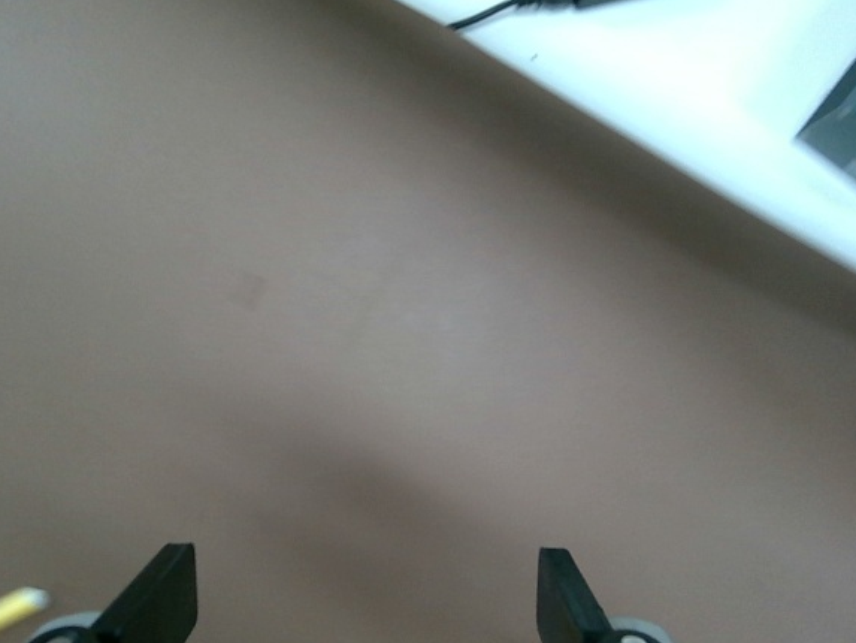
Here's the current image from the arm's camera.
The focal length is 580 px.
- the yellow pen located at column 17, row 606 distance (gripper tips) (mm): 450
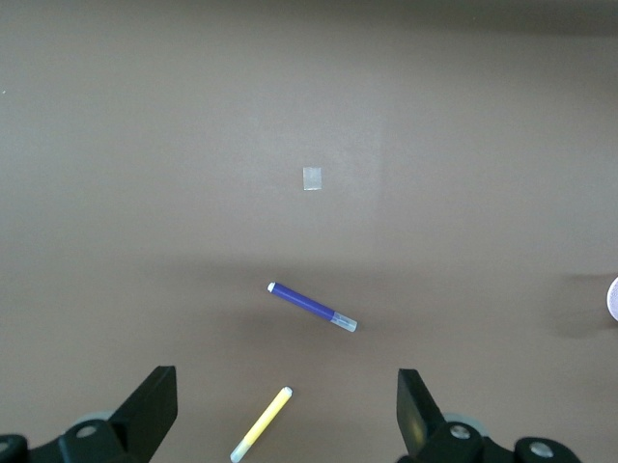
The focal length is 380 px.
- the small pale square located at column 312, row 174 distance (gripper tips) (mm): 370
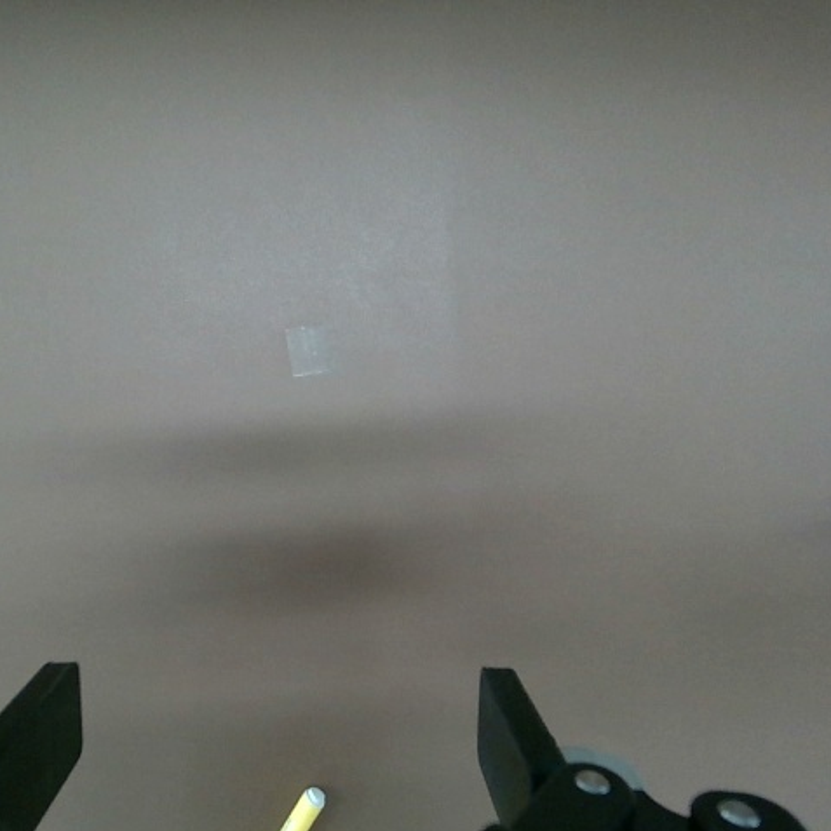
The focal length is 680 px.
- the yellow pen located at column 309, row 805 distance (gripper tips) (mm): 342
